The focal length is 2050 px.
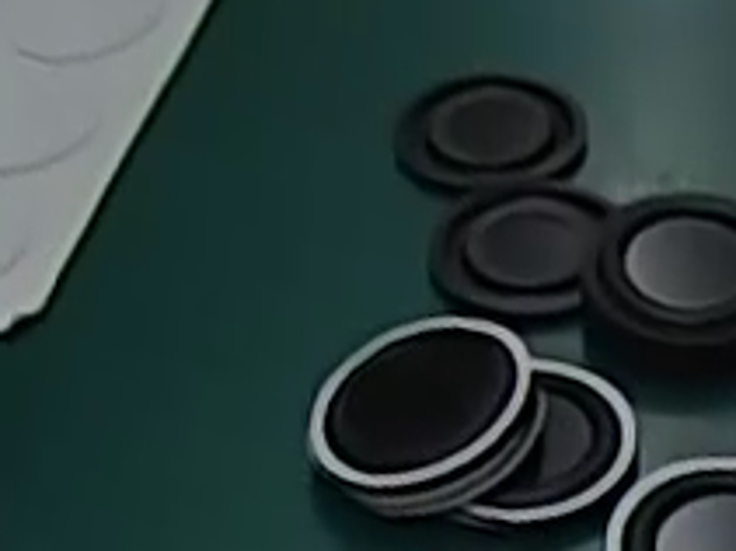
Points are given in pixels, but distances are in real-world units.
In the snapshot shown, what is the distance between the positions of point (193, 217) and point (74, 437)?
61 mm

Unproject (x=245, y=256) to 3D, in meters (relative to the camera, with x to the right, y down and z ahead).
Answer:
(-0.023, -0.004, 0.404)

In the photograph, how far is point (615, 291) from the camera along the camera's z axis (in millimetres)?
370

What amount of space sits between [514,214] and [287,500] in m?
0.08

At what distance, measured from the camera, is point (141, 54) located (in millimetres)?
460

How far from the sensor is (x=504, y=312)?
385 millimetres

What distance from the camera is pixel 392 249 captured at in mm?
402

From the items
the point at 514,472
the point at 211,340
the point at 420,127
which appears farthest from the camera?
the point at 420,127

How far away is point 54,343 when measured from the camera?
0.39 meters

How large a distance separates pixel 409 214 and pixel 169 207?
0.05m

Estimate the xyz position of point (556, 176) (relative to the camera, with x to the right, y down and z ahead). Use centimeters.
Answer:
(3.8, -2.0, 41.5)

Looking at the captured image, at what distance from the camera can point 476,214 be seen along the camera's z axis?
41.0 centimetres

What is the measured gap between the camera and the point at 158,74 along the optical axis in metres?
0.45

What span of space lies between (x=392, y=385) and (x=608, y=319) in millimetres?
43

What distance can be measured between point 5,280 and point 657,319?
126mm

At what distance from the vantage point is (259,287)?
1.303 ft

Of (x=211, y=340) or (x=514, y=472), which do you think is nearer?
(x=514, y=472)

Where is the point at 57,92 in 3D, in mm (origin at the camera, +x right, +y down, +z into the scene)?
(-66, -39, 455)

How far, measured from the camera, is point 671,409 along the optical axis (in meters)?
0.37

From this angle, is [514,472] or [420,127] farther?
[420,127]

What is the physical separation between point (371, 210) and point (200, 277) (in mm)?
40

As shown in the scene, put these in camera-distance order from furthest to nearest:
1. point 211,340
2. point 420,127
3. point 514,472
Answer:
point 420,127 → point 211,340 → point 514,472
